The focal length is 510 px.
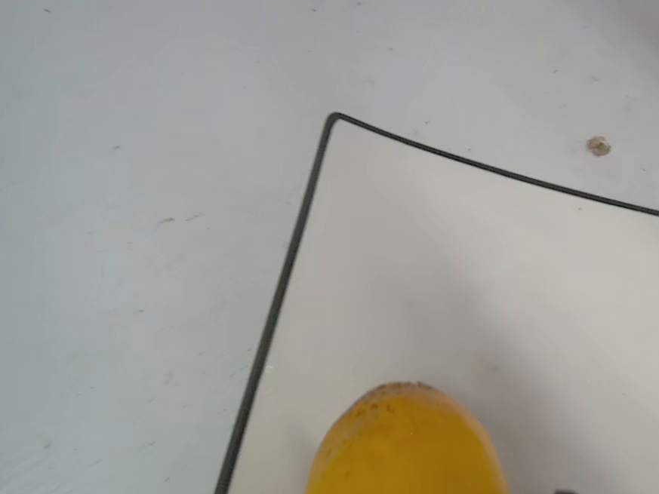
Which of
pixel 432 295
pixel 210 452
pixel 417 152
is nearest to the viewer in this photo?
pixel 210 452

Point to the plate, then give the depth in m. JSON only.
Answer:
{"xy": [622, 318], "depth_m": 0.180}

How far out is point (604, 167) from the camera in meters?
0.22

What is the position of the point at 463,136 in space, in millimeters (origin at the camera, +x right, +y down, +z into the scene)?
(61, -46, 221)

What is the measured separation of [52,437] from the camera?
6.15 inches

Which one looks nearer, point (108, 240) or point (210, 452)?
point (210, 452)

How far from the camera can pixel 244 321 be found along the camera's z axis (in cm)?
17.5

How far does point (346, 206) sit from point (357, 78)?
0.07 m

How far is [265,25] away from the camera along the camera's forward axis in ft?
0.80

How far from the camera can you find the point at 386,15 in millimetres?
254

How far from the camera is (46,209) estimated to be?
0.19 meters

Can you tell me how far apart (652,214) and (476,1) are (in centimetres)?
13.9

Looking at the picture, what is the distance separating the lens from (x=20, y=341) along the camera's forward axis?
16.8cm

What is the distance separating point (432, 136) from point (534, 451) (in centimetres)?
12.3

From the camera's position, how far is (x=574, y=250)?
193 millimetres

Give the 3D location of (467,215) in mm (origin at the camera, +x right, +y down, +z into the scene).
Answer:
(56, -12, 197)

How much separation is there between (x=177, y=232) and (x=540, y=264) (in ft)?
0.45

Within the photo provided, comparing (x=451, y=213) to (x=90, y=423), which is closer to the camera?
(x=90, y=423)
